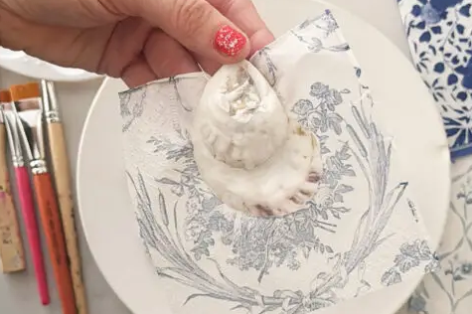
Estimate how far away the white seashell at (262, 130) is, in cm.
58.6
